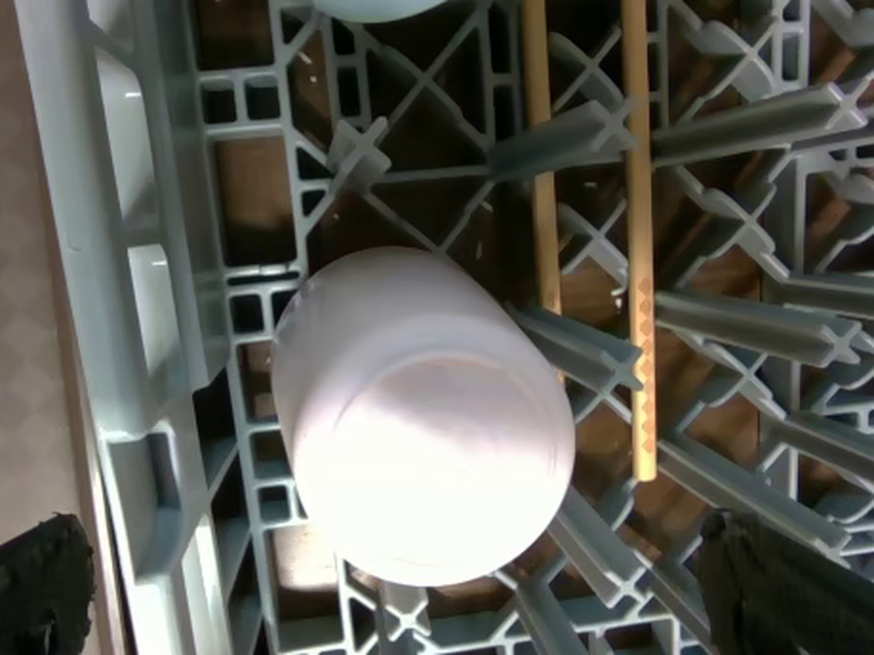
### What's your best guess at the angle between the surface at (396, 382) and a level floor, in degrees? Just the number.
2

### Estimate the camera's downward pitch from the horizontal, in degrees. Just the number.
76

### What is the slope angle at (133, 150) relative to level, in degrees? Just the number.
17

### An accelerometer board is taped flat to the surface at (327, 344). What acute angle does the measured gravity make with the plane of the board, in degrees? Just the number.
15

